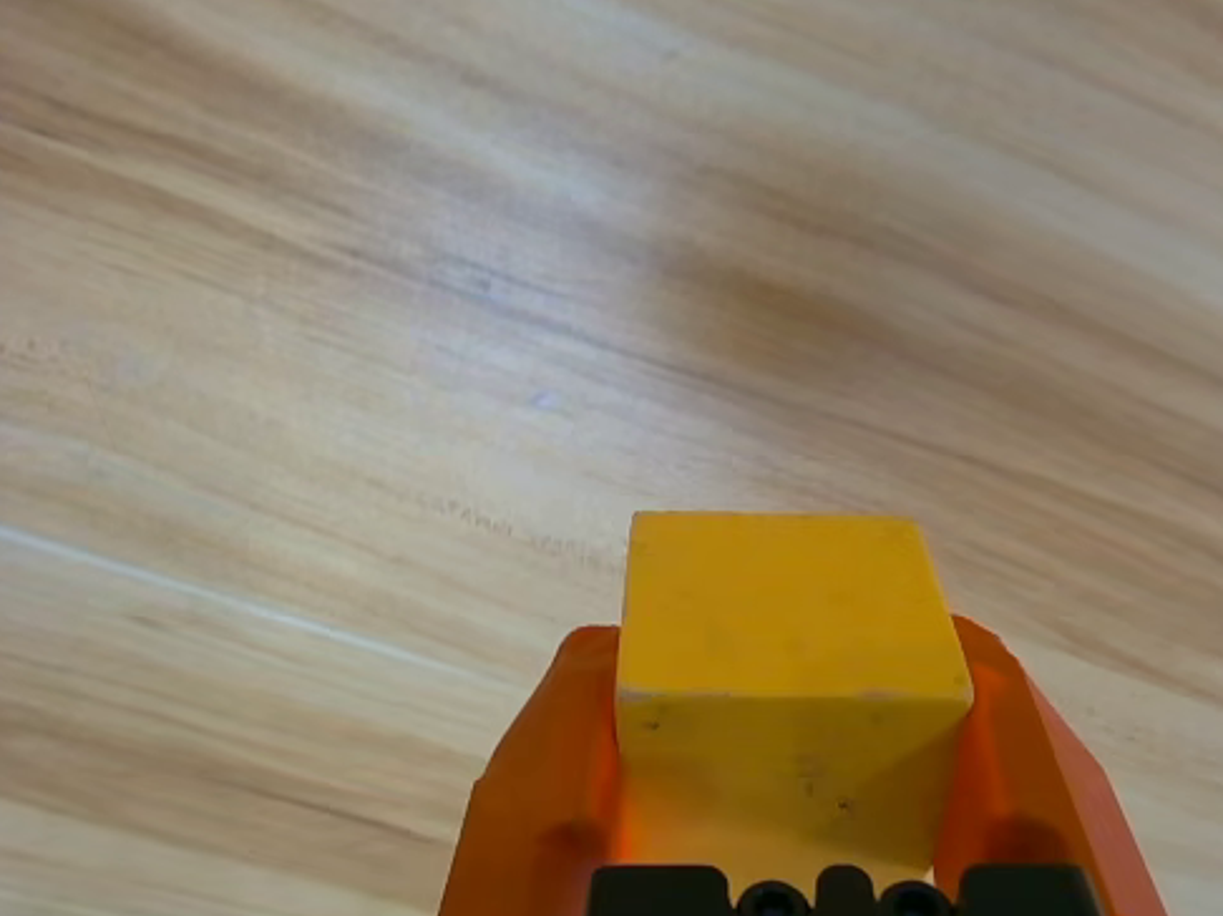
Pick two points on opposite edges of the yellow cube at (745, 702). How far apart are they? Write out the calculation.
True size ≈ 4.0 cm
Endpoints: (617, 702), (970, 702)
Size in the image = 970 - 617 = 353 px
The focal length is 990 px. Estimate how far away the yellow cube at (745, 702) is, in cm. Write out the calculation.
Distance = focal length · true size / size in the image = 990 · 4.0 / 353 = 11.2 cm
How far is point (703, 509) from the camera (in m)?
0.242
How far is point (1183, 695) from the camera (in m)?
0.273
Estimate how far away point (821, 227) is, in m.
0.211
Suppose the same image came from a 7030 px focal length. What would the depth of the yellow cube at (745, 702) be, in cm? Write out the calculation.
Distance = focal length · true size / size in the image = 7030 · 4.0 / 353 = 79.7 cm
